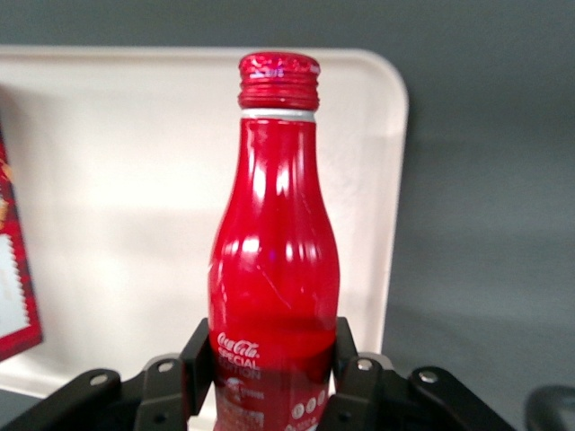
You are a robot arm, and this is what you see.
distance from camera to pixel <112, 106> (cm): 25.2
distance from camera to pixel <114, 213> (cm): 25.9
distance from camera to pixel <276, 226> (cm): 10.2
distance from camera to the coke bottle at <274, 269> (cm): 10.1
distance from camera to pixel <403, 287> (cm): 22.5
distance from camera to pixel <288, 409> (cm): 11.3
